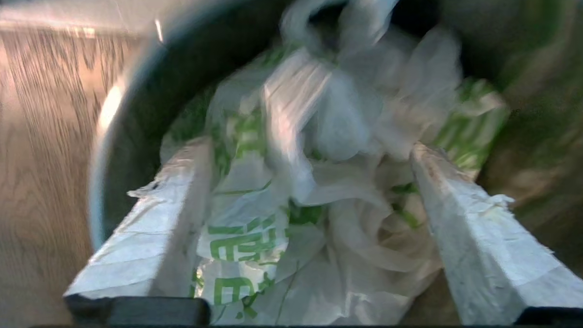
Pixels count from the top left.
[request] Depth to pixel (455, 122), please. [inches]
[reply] 7.7 in
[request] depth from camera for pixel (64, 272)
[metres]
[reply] 0.531 m
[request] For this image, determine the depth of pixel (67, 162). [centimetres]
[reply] 45.8 cm
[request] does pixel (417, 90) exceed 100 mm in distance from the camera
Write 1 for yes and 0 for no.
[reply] 1
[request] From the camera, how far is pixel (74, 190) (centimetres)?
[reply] 47.2 cm
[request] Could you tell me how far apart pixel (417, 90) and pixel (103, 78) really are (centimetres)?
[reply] 40.3 cm
